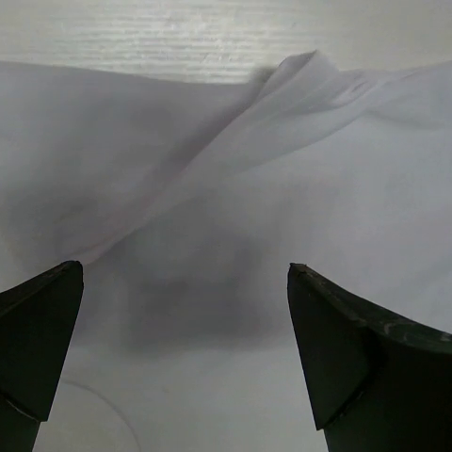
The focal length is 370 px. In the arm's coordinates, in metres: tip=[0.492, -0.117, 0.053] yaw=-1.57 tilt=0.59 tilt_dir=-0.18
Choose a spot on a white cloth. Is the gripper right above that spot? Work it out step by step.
White cloth: pixel (187, 190)
Where the gripper would land: (177, 241)
Error right in the image ≈ 0.006 m
Error up in the image ≈ 0.025 m
Image right, in the arm's axes = (cos(yaw), sin(yaw)) = (cos(-1.57), sin(-1.57)) = (0.001, -1.000)
Image up, in the arm's axes = (-sin(yaw), cos(yaw)) = (1.000, 0.001)
Move = error right · image right + error up · image up = 0.006 · (0.001, -1.000) + 0.025 · (1.000, 0.001) = (0.025, -0.006) m
Target = tip + move = (0.492, -0.117) + (0.025, -0.006) = (0.517, -0.123) m
Length of the move = √(0.025² + (-0.006)²) = 0.026 m
Lined up (within 0.02 m)? 0.026 ≥ 0.02, so no
